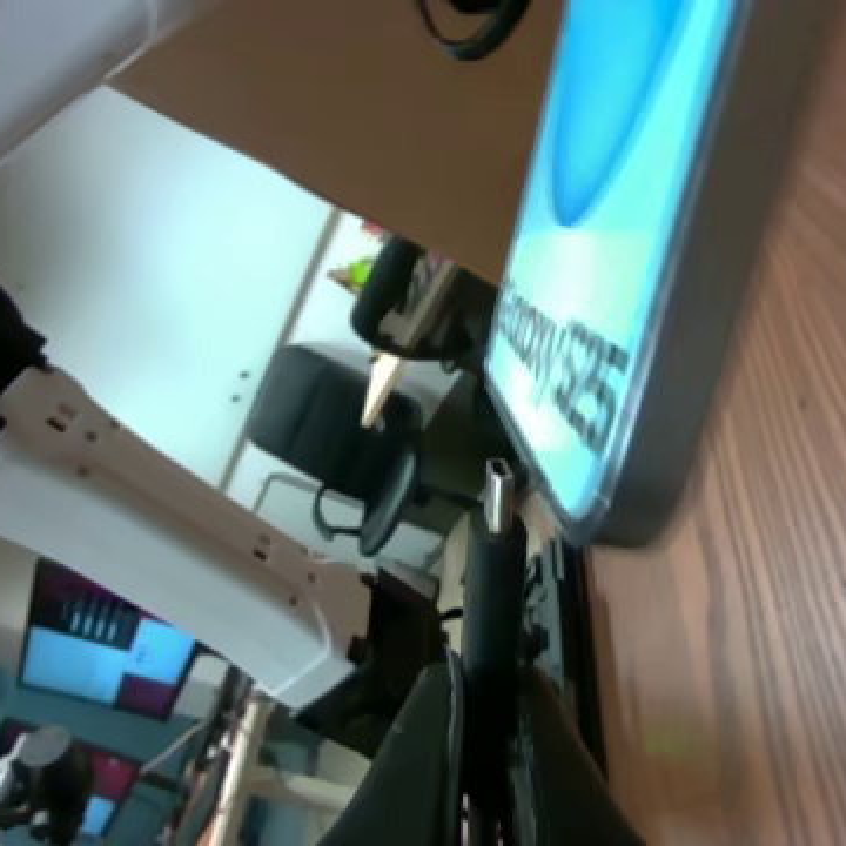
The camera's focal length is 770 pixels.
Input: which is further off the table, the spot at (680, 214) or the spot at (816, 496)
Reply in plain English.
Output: Of the spot at (680, 214) and the spot at (816, 496), the spot at (680, 214) is higher.
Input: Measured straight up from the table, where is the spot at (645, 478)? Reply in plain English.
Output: Relative to the table, the height of the spot at (645, 478) is 22.3 cm.
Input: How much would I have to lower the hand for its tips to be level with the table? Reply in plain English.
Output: To bring its tips level with the table, the hand must descend 21.0 cm.
